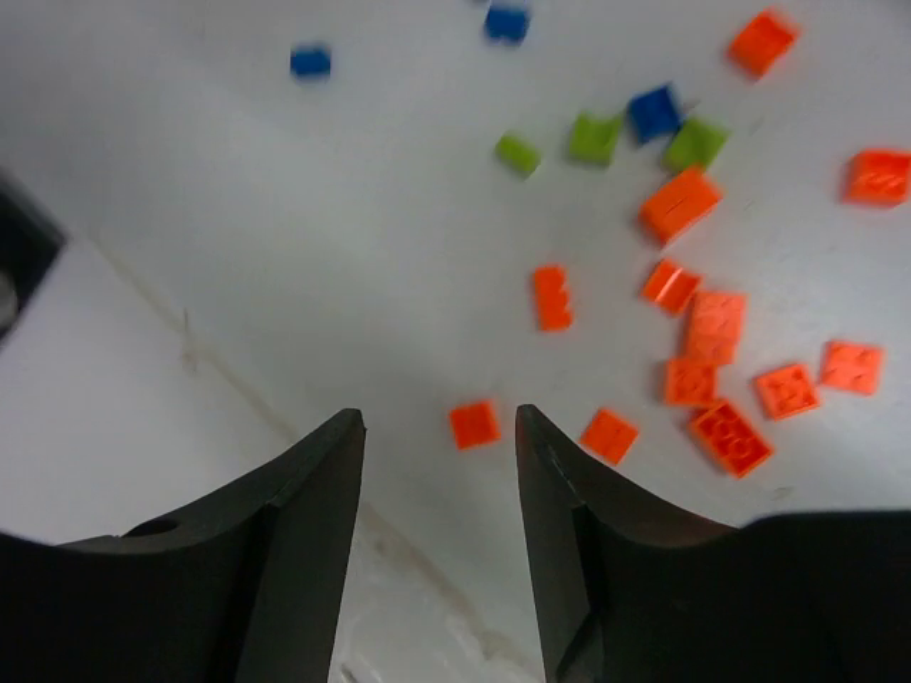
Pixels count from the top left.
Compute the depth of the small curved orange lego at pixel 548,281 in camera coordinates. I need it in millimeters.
210
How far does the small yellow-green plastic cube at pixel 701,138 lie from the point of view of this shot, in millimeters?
196
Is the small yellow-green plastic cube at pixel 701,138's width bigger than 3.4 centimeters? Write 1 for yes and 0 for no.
0
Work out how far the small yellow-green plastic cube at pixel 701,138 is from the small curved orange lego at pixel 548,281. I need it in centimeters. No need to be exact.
7
